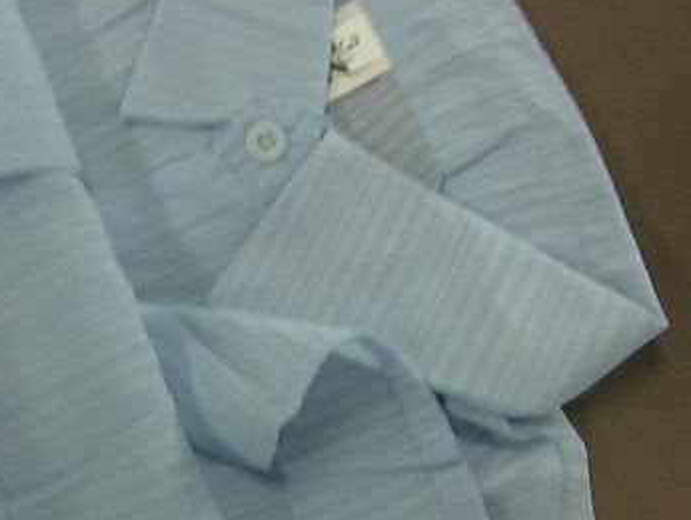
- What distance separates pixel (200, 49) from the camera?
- I'd estimate 27.7 centimetres.
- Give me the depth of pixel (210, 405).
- I'd say 25.7 centimetres.
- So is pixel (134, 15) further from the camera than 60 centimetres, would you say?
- No.
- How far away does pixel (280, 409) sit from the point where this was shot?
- Close to 25.3 centimetres.
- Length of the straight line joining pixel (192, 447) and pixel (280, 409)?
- That's roughly 2.8 centimetres.
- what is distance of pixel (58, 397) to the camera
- I'd estimate 25.9 centimetres.
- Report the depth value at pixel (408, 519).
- It's roughly 25.2 centimetres from the lens.
